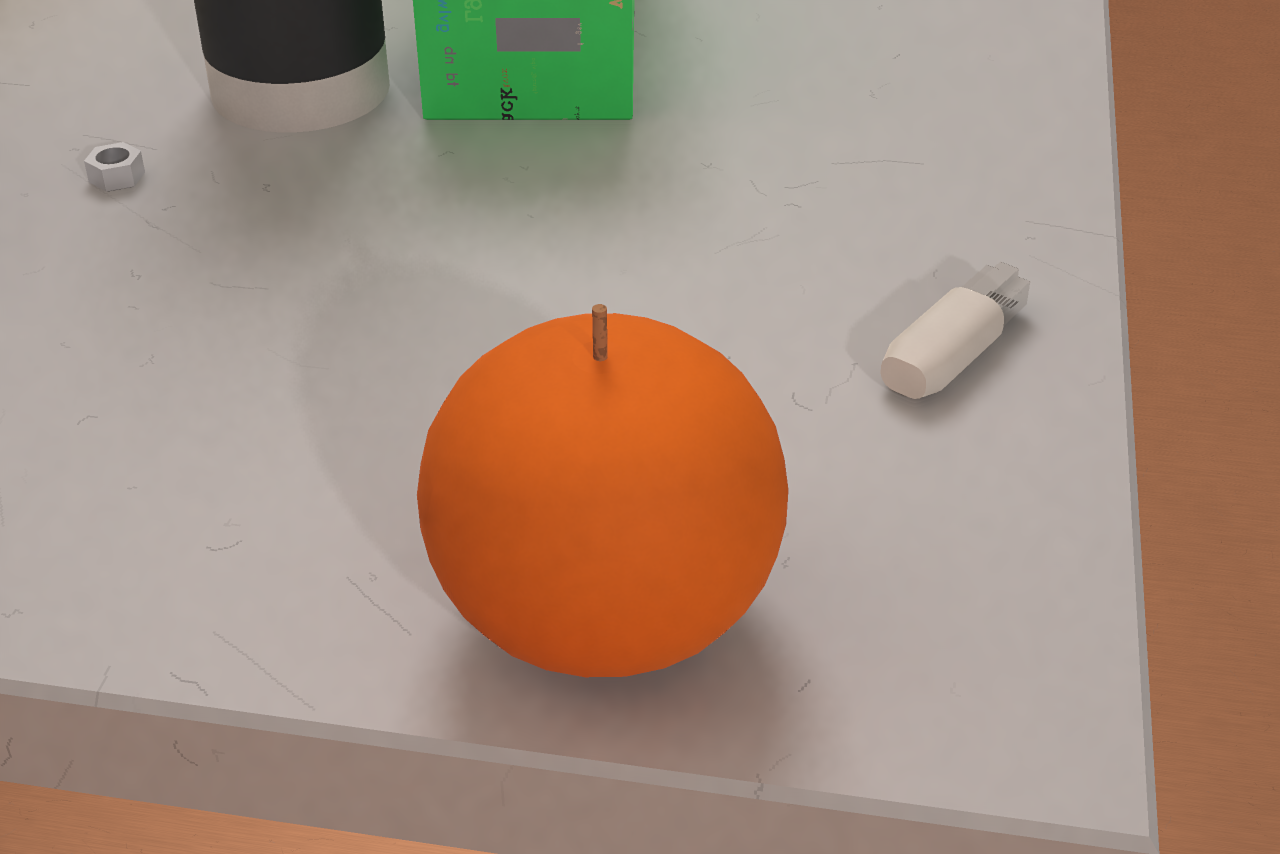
Question: the camera and the plug seen at (954,332) more than 0.21 m apart? Answer yes or no.
Answer: yes

Question: what's the real distance the plug seen at (954,332) to the nut seen at (114,166)
Report lengths in m.
Answer: They're about 0.224 m apart.

Question: Please give distance of pixel (624,591) from pixel (97,337). Report lengths in m.
Answer: 0.181 m

Question: Going by depth from the camera, is pixel (1235,409) the nearer one relative to the nut seen at (114,166)? Answer yes or no.
Answer: no

